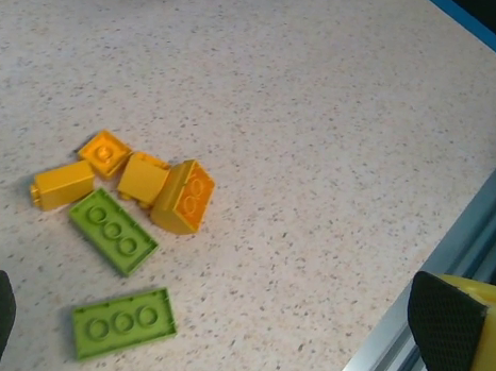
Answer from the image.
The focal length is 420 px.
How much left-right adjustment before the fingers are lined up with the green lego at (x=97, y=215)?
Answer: Close to 84 millimetres to the left.
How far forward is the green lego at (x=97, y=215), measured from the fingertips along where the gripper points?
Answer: Roughly 180 millimetres ahead of the tips.
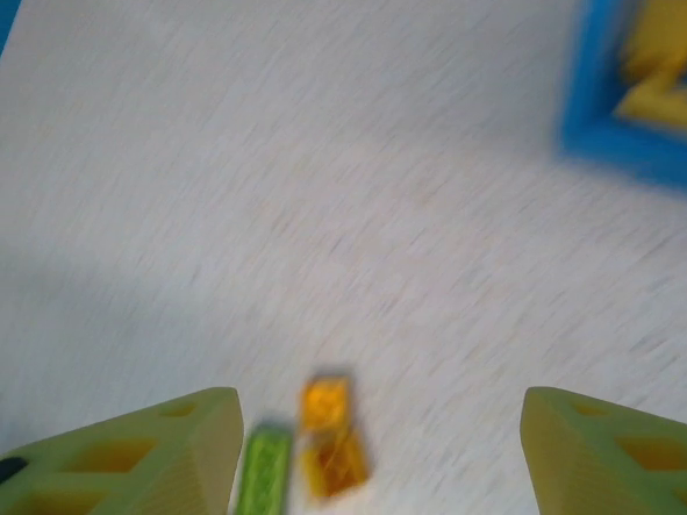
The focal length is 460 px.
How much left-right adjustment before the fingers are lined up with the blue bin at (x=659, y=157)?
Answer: Close to 134 millimetres to the right.
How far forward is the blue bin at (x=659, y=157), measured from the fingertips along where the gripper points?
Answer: Roughly 143 millimetres ahead of the tips.
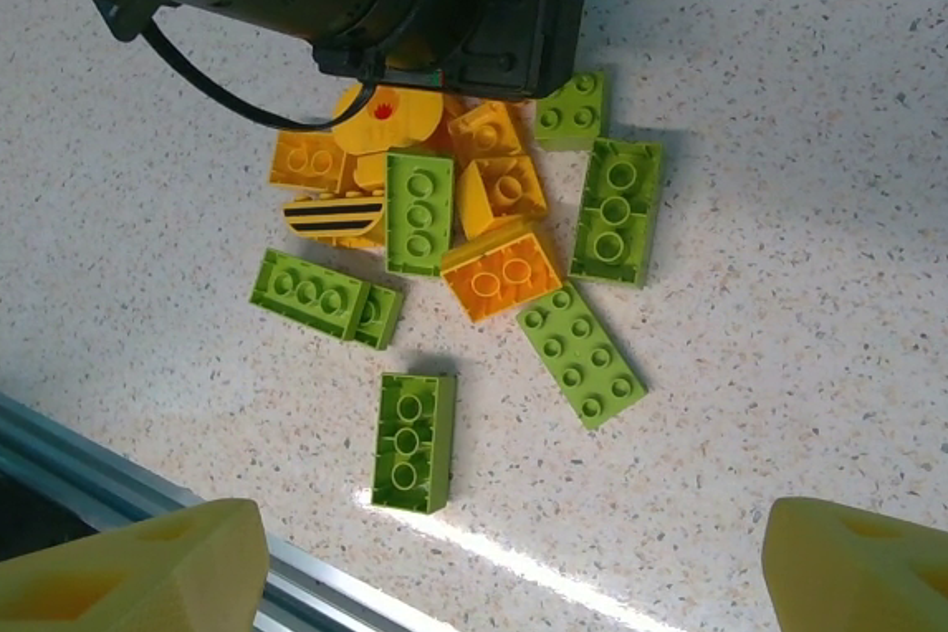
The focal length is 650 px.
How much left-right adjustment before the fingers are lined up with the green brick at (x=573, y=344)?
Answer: Close to 29 millimetres to the right.
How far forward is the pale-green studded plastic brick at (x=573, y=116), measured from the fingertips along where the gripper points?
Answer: Roughly 231 millimetres ahead of the tips.
